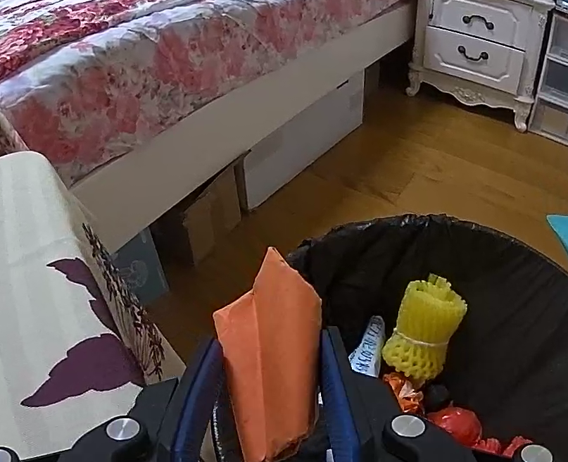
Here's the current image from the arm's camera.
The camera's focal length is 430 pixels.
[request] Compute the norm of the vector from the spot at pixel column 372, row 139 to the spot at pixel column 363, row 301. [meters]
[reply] 1.2
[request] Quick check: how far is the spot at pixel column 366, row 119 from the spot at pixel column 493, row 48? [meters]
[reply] 0.6
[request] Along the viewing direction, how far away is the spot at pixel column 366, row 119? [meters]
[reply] 1.6
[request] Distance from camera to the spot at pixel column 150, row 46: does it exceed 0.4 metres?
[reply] yes
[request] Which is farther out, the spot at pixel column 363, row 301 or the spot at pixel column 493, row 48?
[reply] spot at pixel column 493, row 48
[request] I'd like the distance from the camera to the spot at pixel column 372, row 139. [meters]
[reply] 1.5
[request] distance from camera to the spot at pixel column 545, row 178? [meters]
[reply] 1.3
